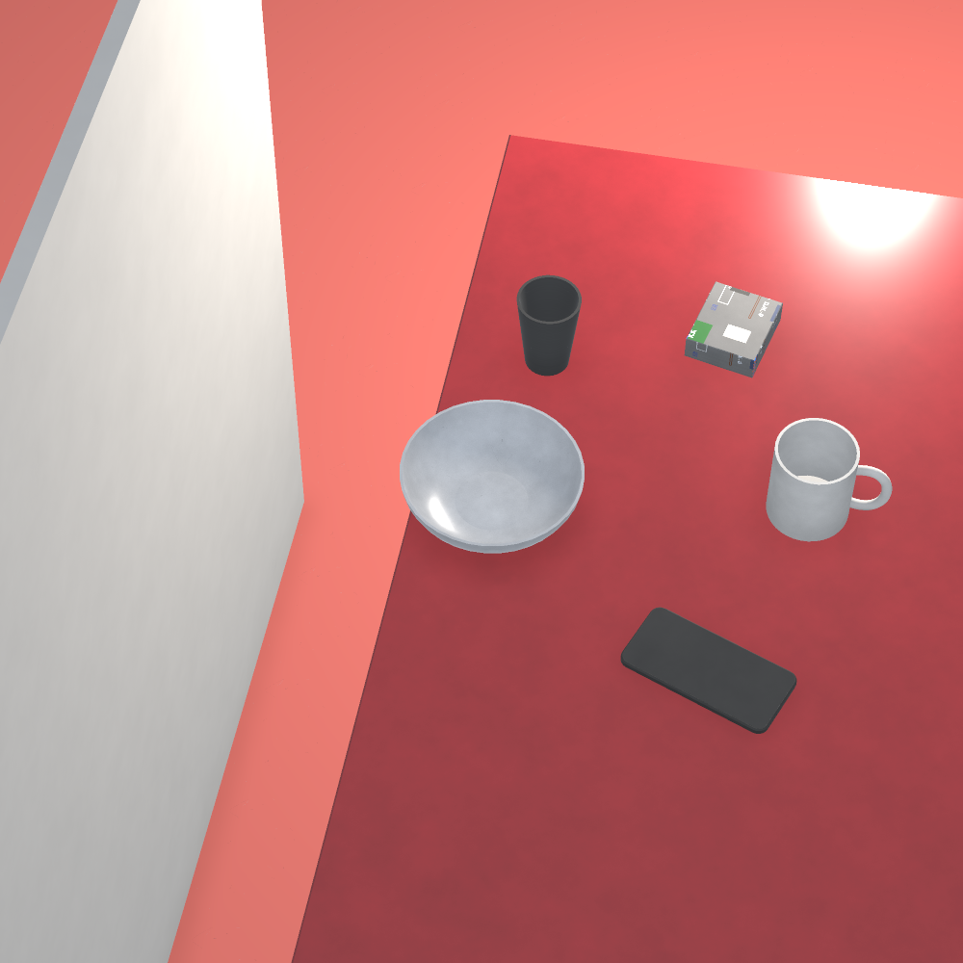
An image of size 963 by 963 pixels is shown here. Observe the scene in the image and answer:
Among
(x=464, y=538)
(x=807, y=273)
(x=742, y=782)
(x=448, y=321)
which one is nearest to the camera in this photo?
(x=742, y=782)

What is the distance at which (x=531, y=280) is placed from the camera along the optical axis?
257.1 cm

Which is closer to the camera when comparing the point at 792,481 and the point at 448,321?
the point at 792,481

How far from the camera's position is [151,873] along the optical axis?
113.76 inches

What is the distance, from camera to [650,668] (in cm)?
238.6

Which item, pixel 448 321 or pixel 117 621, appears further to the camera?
pixel 448 321

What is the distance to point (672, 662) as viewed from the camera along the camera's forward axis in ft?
7.845

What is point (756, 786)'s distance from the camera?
2.318 meters

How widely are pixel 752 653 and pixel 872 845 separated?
224 mm

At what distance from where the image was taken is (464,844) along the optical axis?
7.483 ft

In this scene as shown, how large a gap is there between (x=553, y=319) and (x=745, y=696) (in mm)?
477

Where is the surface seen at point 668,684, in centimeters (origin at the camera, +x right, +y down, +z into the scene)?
(17.6, 19.1, 237.6)

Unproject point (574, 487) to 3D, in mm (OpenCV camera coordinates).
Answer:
(91, 6, 2487)

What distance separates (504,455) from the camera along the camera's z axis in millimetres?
2541

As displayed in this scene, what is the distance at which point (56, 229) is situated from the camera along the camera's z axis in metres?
2.139

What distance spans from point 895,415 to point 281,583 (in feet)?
3.553

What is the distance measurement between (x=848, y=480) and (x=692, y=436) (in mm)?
201
